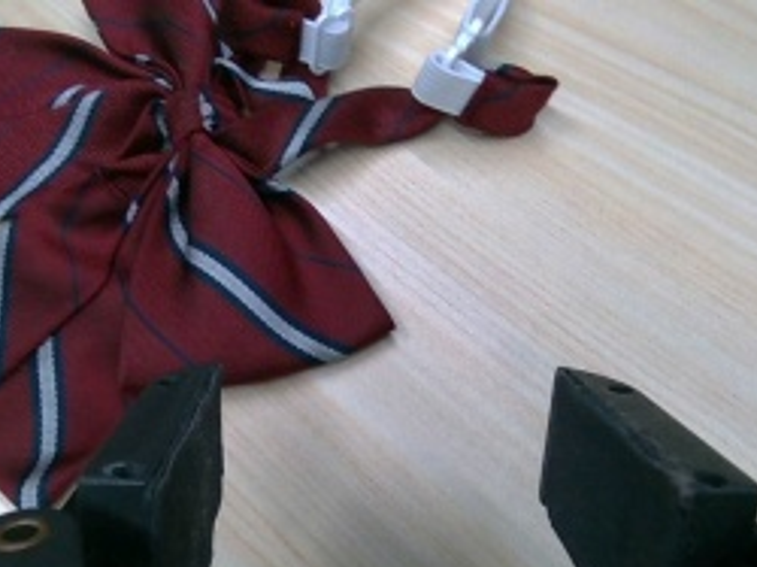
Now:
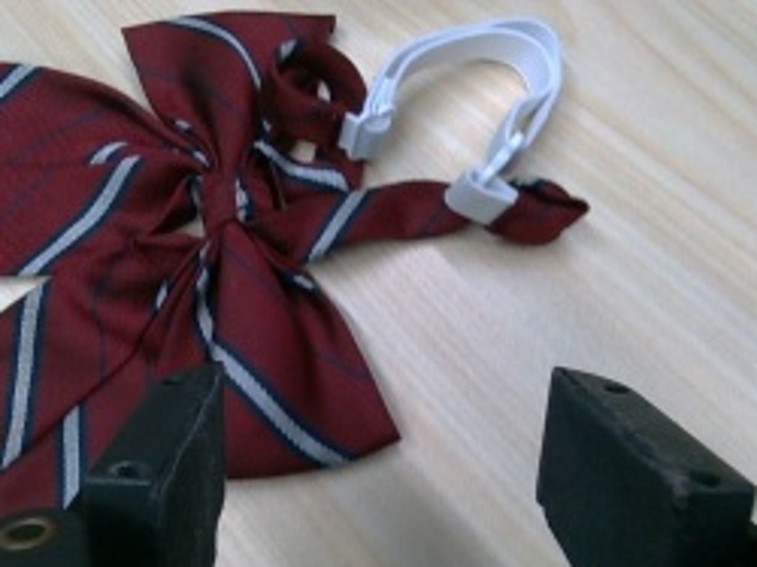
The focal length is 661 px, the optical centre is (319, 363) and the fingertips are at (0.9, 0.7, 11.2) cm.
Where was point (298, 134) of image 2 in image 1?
[260, 53]
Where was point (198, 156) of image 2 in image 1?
[160, 81]
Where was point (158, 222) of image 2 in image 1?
[125, 148]
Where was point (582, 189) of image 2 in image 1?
[548, 73]
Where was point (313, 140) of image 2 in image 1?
[276, 59]
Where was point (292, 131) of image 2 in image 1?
[253, 49]
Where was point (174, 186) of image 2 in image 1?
[138, 113]
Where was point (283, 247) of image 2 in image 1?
[252, 154]
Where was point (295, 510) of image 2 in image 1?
[292, 413]
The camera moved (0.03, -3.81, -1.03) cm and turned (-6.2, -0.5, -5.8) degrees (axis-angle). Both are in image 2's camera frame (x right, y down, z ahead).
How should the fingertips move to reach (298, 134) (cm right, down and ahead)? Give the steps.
In image 1: (260, 53)
Lens distortion: small
Corrected for the turn = (260, 53) rotated by (6.2, 0.5, 5.8) degrees = (300, -43)
Disparity in y = -43 - 134 = -177 px
Pixels from centre = -43 - 363 = -406 px
Depth = (focal length * move down - pixels from centre * move ahead) / disparity = (661 * (-3.81) - (-406) * (-1.03)) / (-177) = (-2518.41 - 418.18) / (-177) = -2936.59 / (-177) = 16.6 cm
Right of the camera = (x - centre x) * depth / focal length = (298 - 319) * 16.6 / 661 = -0.5 cm
Down from the camera = (y - centre y) * depth / focal length = (134 - 363) * 16.6 / 661 = -5.8 cm
Offset = (right, down, depth) - fingertips = (-0.5, -5.8, 16.6) - (0.9, 0.7, 11.2) = (-1.4, -6.5, 5.4) cm
Would closing now pinch that exact spot? no
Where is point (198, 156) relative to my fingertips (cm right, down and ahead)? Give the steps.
In image 1: (160, 81)
Lens distortion: small
Corrected for the turn = (160, 81) rotated by (6.2, 0.5, 5.8) degrees = (192, -23)
Disparity in y = -23 - 156 = -179 px
Pixels from centre = -23 - 363 = -386 px
Depth = (focal length * move down - pixels from centre * move ahead) / disparity = (661 * (-3.81) - (-386) * (-1.03)) / (-179) = (-2518.41 - 397.58) / (-179) = -2915.99 / (-179) = 16.3 cm
Right of the camera = (x - centre x) * depth / focal length = (198 - 319) * 16.3 / 661 = -3.0 cm
Down from the camera = (y - centre y) * depth / focal length = (156 - 363) * 16.3 / 661 = -5.1 cm
Offset = (right, down, depth) - fingertips = (-3.0, -5.1, 16.3) - (0.9, 0.7, 11.2) = (-3.9, -5.8, 5.1) cm
Would closing now pinch that exact spot? no
